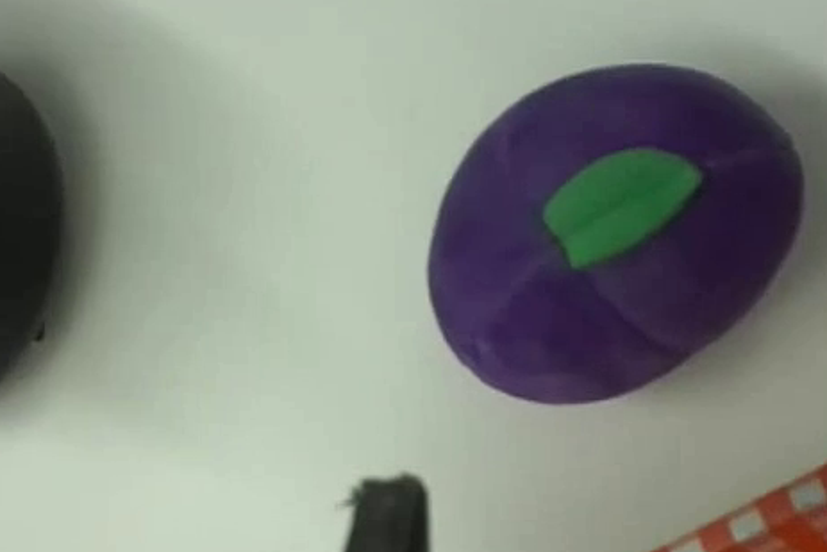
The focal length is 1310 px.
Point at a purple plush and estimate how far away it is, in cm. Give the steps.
Pixel: (618, 233)
Edge pixels: (469, 367), (742, 94)
Apparent size = sqrt((742 - 469)**2 + (367 - 94)**2) = 386 px
Physical size ~ 7.9 cm
Distance from the camera = focal length * physical size / apparent size = 1310 * 7.9 / 386 = 26.8 cm
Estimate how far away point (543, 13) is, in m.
0.331
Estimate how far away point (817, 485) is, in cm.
20.2
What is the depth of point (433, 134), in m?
0.337
